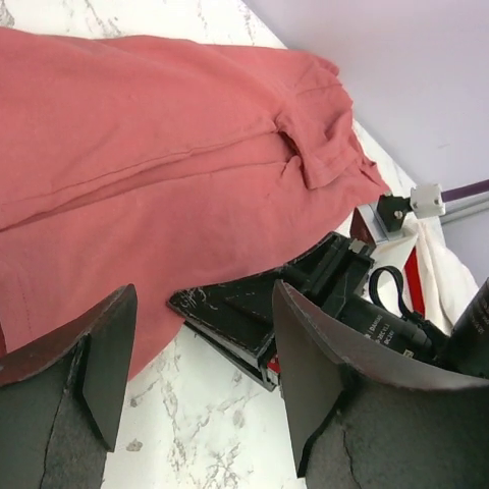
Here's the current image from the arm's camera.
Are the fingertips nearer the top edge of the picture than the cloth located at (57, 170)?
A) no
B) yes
A
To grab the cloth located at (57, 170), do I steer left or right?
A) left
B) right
A
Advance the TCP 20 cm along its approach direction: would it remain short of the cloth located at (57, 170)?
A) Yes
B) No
B
